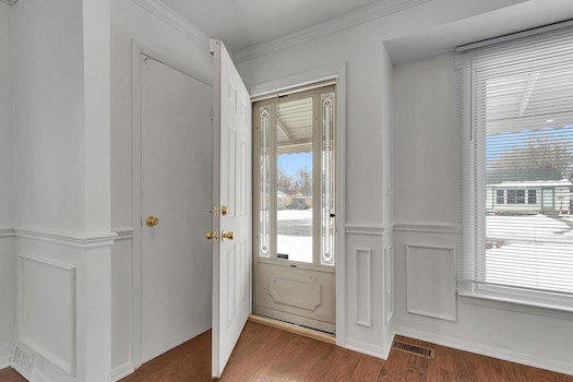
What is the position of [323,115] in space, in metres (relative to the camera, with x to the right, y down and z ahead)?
(0.33, -0.67, 2.56)

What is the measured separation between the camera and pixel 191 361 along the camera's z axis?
1.99m

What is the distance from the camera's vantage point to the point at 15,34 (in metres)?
2.02

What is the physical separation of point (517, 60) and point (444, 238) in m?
1.41

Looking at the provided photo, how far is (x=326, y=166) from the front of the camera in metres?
2.54

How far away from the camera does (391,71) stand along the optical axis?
252 centimetres

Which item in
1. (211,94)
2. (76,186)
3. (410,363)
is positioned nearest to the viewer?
(76,186)

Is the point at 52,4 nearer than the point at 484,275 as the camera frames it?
Yes

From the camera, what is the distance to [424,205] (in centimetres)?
240

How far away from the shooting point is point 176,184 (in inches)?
89.5

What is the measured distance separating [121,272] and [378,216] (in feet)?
6.11

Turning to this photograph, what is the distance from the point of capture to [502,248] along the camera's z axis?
2129 mm

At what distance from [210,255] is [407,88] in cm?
229

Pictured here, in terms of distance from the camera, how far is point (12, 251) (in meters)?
1.99

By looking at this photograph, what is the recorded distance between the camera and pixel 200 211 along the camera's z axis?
8.08ft

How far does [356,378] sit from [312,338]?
1.91ft

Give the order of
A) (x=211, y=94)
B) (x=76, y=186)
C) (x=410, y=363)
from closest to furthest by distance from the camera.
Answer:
(x=76, y=186) → (x=410, y=363) → (x=211, y=94)

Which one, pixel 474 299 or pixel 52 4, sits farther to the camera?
pixel 474 299

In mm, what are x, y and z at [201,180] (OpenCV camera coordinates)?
(-737, -83, 2483)

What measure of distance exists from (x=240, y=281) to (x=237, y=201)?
0.70 meters

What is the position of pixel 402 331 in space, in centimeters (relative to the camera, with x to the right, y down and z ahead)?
(101, 123, 240)

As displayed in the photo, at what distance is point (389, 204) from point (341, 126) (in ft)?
2.50

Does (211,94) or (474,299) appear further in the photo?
(211,94)
